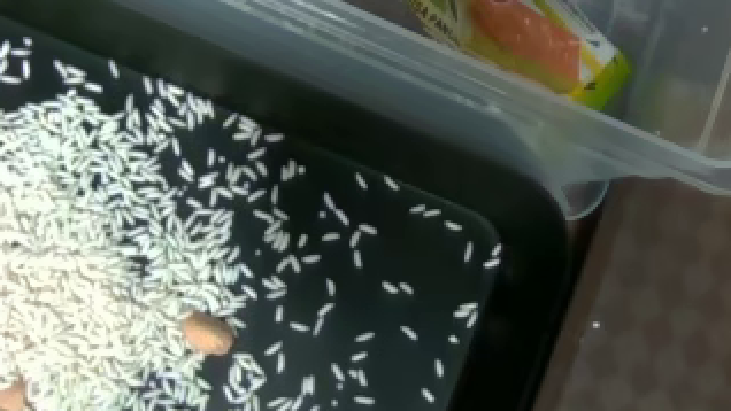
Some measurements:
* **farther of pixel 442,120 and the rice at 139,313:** the rice at 139,313
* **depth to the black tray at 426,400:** 26.6 centimetres
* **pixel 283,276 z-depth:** 26.2 centimetres
